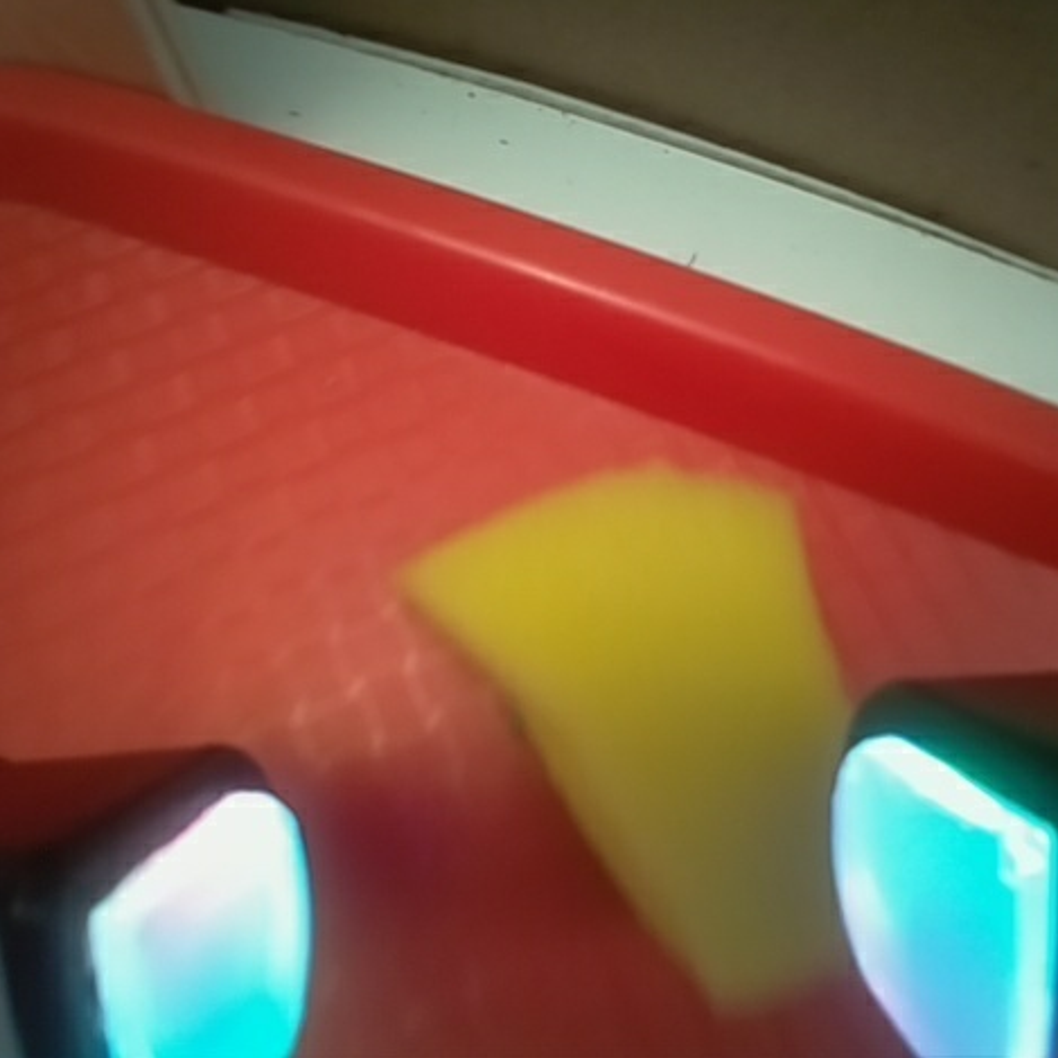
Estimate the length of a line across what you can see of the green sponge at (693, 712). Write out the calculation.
Physical size ≈ 4.6 cm
Edge pixels: (567, 804), (823, 619)
Size in the image = √((823 − 567)² + (804 − 619)²) = 316 px
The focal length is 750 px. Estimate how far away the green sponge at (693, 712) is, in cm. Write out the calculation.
Distance = focal length × physical size / size in the image = 750 × 4.6 / 316 = 10.9 cm
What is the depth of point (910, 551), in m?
0.12
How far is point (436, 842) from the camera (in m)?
0.10
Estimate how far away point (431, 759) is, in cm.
10.1
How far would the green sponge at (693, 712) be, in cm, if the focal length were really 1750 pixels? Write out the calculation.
Distance = focal length × physical size / size in the image = 1750 × 4.6 / 316 = 25.5 cm
